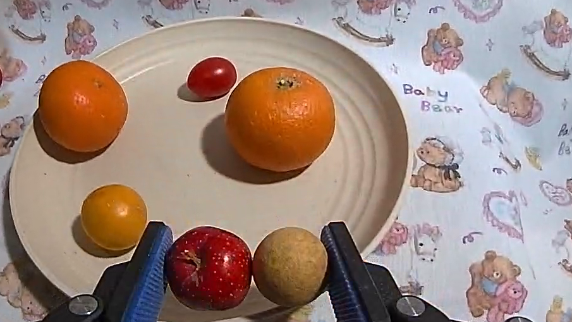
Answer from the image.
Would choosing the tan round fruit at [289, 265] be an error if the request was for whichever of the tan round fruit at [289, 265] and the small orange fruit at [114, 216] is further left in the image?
yes
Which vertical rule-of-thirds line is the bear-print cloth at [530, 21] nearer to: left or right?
right
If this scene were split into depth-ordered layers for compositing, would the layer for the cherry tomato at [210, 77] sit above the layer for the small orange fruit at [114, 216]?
no
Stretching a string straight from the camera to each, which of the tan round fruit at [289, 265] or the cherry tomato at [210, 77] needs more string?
the cherry tomato
